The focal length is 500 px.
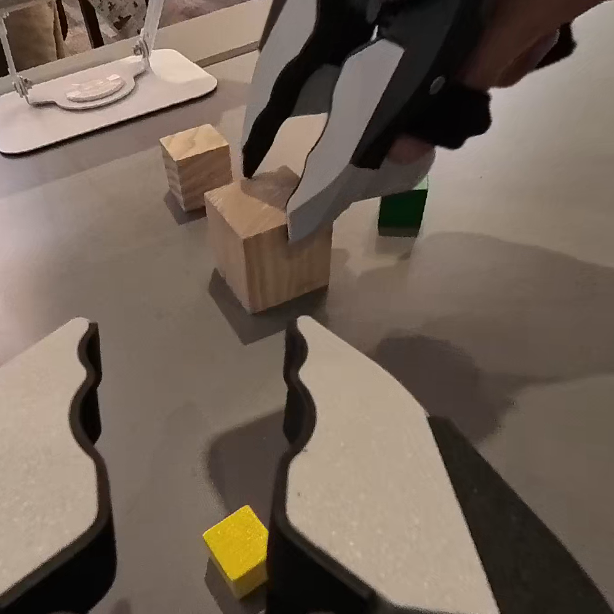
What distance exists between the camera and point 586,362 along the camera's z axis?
10.05 inches

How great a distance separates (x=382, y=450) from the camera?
86 mm

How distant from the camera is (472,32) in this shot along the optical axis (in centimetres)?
18.9

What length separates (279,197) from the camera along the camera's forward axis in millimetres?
266

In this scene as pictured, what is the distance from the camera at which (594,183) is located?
14.39 inches

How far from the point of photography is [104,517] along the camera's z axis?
64 millimetres

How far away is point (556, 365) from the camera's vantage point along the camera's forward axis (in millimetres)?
253

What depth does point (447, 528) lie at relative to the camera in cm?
7.4
